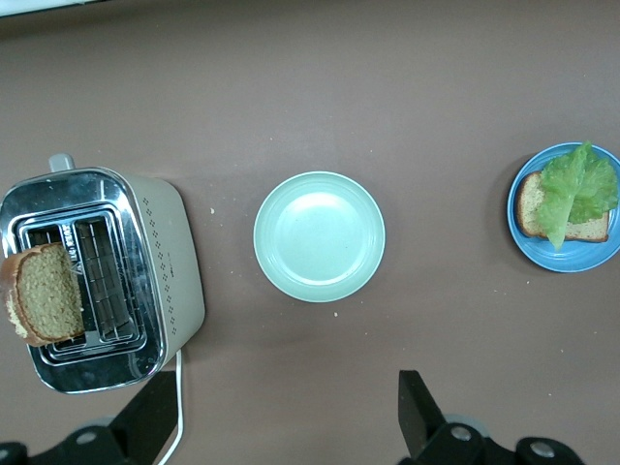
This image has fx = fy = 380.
Query: Someone directly in front of the camera, looking back at it, wants to face the toaster. Should they turn left or right? Format: JSON
Result: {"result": "right"}
Query: Scanning sideways across the image, starting from which edge, left or right, would the toaster turn up sooner? Format: JSON
Result: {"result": "left"}
